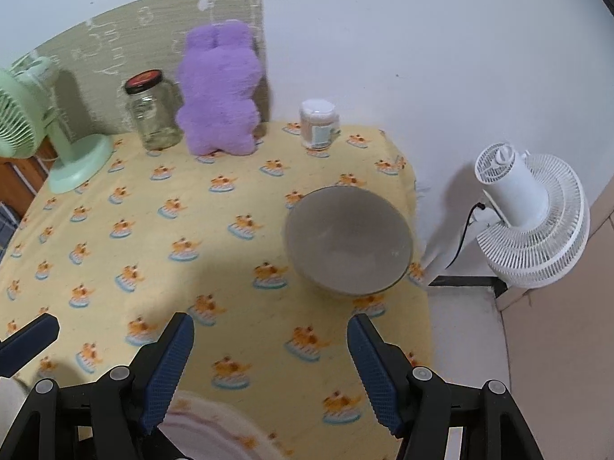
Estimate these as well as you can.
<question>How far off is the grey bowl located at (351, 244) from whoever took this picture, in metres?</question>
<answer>It's 0.27 metres away.</answer>
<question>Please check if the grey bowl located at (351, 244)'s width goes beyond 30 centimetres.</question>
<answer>Nope.</answer>
